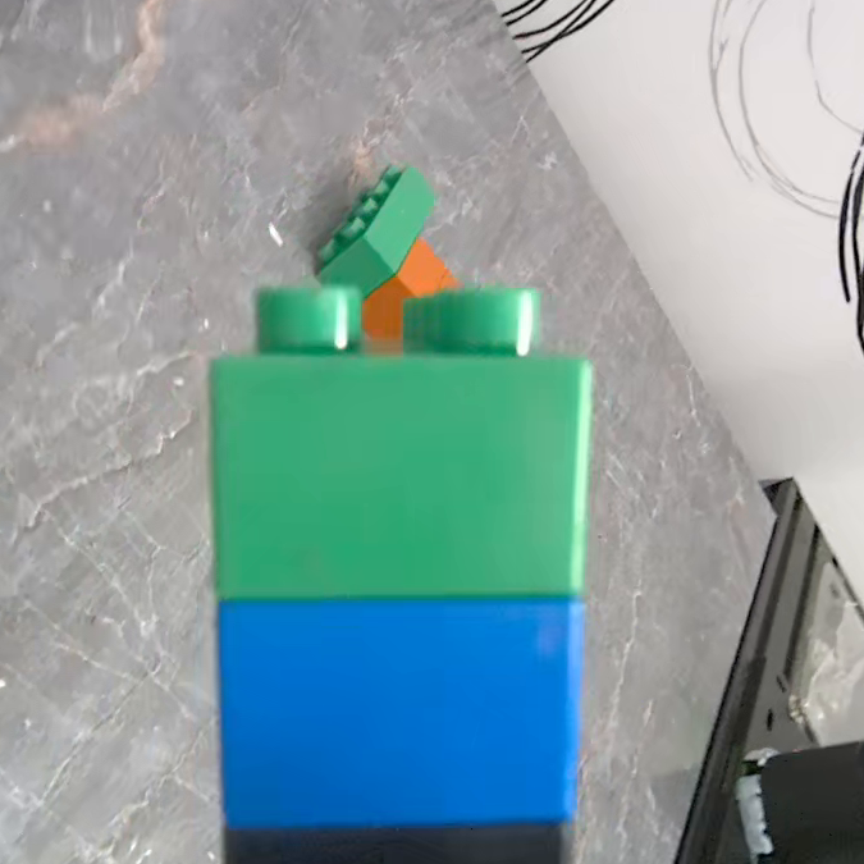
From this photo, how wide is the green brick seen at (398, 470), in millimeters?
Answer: 20 mm.
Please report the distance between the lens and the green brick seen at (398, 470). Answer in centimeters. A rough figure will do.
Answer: 7 cm.
